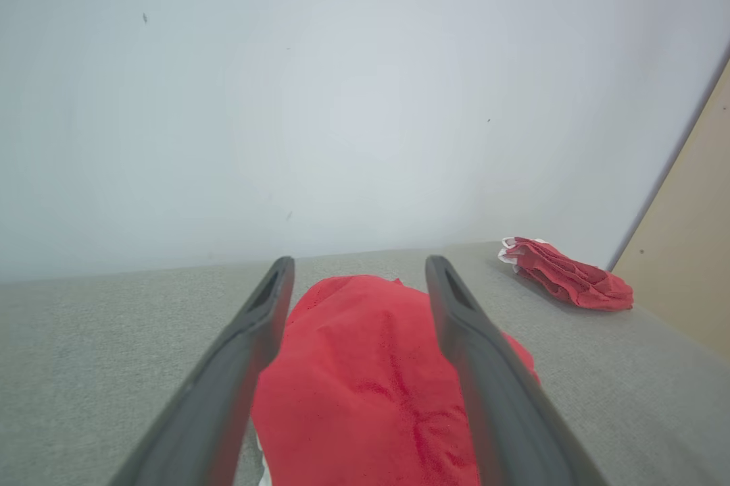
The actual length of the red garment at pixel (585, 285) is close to 18.0 cm.
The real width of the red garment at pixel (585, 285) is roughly 5.1 cm.
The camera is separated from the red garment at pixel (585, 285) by 39.4 cm.
